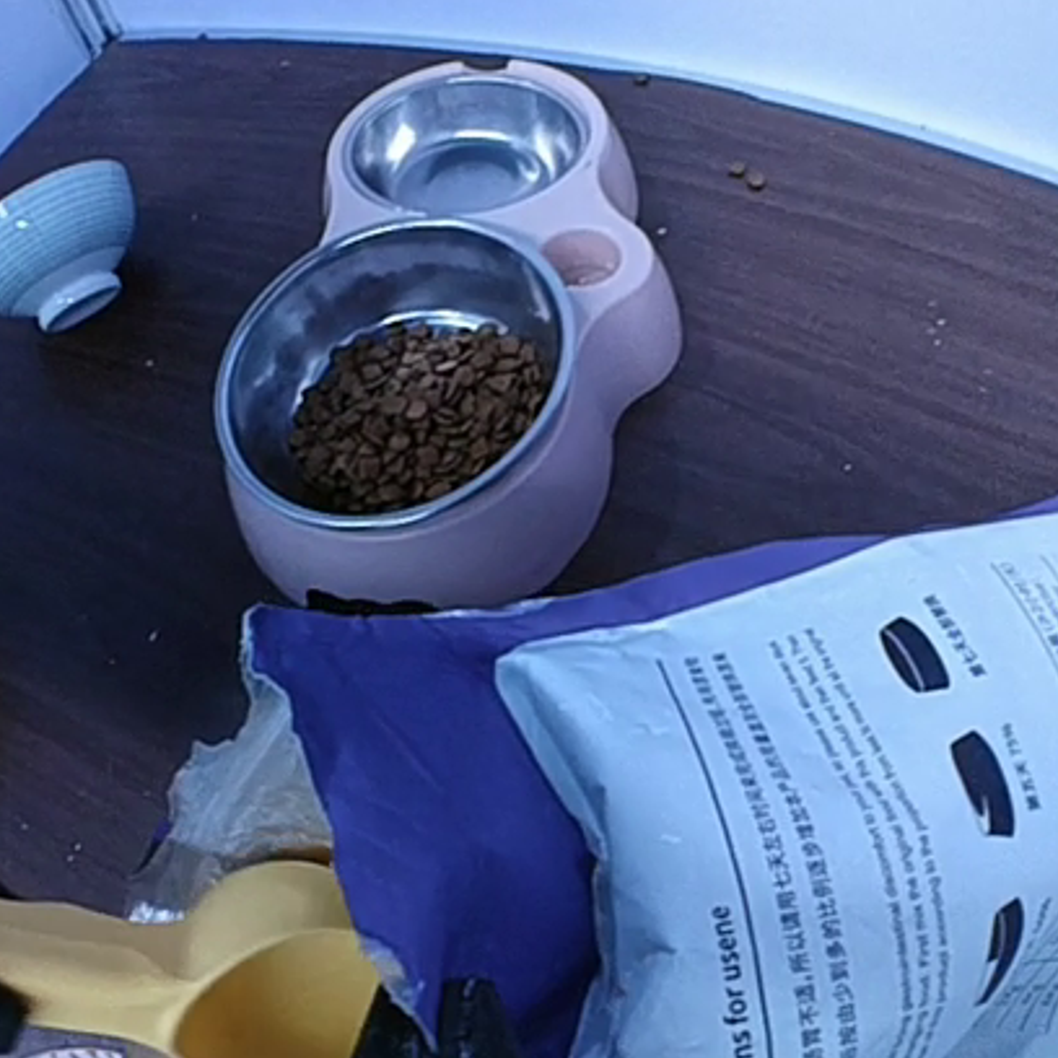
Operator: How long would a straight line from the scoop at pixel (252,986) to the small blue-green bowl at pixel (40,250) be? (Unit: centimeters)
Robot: 35.7 centimeters.
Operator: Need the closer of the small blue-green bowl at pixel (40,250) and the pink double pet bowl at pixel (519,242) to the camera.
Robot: The pink double pet bowl.
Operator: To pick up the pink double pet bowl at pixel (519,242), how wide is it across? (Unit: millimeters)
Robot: 147 millimeters.
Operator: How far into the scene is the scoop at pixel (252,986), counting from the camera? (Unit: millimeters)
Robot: 170 millimeters.
